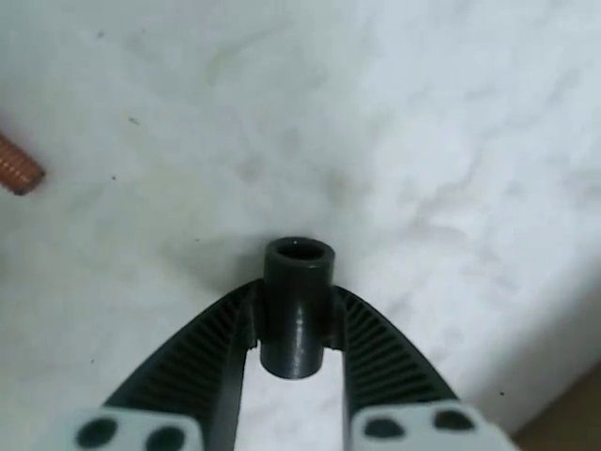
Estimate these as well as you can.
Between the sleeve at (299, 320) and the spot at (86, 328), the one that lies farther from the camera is the spot at (86, 328).
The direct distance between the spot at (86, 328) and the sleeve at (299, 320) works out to 3.1 in.
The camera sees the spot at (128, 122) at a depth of 4.6 in.
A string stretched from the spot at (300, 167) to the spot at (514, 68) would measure 2.4 in.
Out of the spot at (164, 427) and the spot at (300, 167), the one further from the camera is the spot at (300, 167).
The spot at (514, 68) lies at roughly 4.4 in from the camera.
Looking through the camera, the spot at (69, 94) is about 4.4 in away.
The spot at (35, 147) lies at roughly 4.7 in from the camera.
